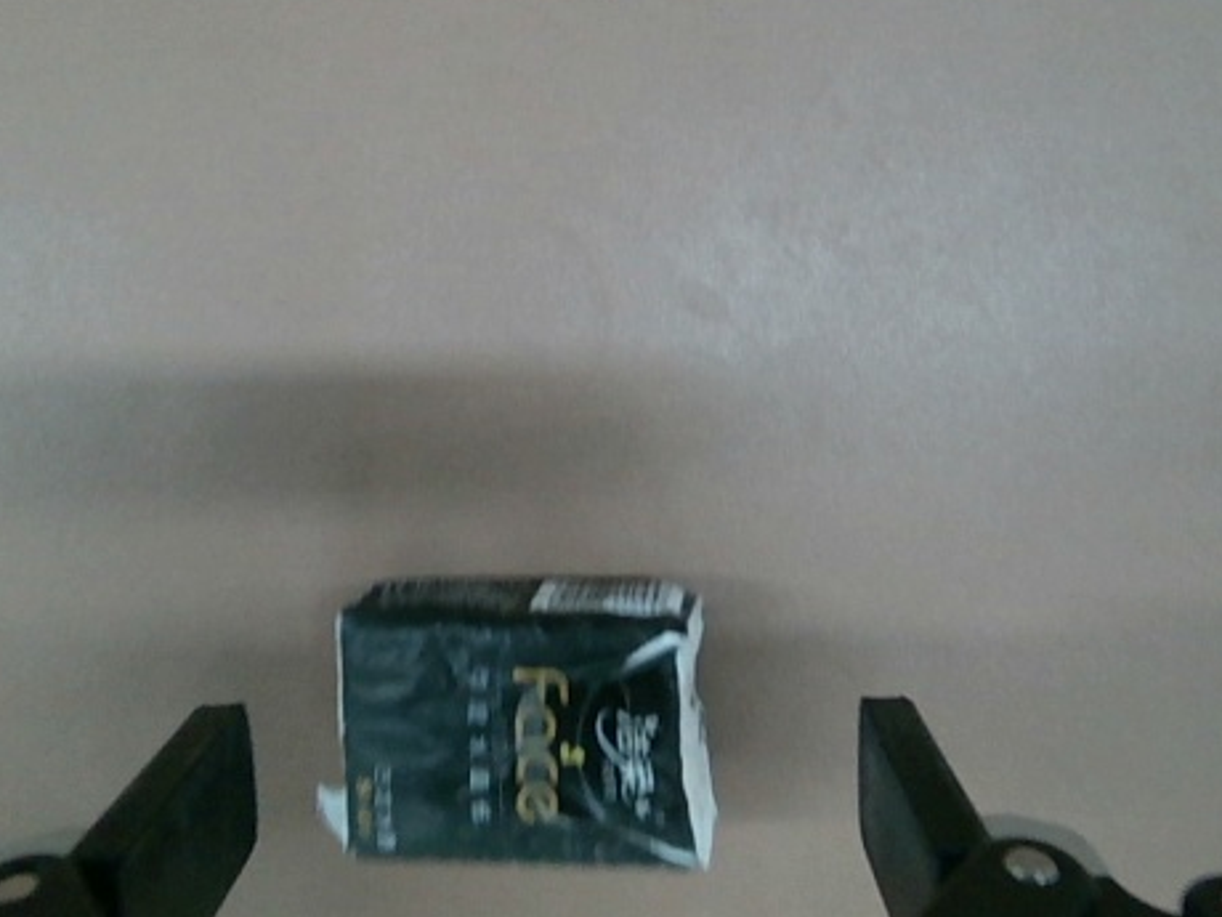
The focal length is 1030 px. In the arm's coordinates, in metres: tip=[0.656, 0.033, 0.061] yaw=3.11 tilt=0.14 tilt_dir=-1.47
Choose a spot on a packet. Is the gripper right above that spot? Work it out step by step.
Packet: at (519, 756)
Going straight down, the gripper lands at: (571, 662)
Gap right in the image ~ -0.010 m
Gap up in the image ~ -0.018 m
Image right, in the arm's axes = (cos(yaw), sin(yaw)) = (cos(3.11), sin(3.11)) = (-1.000, 0.032)
Image up, in the arm's axes = (-sin(yaw), cos(yaw)) = (-0.032, -1.000)
Move = gap right * image right + gap up * image up = -0.010 * (-1.000, 0.032) + (-0.018) * (-0.032, -1.000) = (0.011, 0.018) m
Goal = tip + move = (0.656, 0.033) + (0.011, 0.018) = (0.667, 0.051) m
Length of the move = sqrt(0.011**2 + 0.018**2) = 0.021 m
Lined up (within 0.02 m)? 0.021 >= 0.02, so no
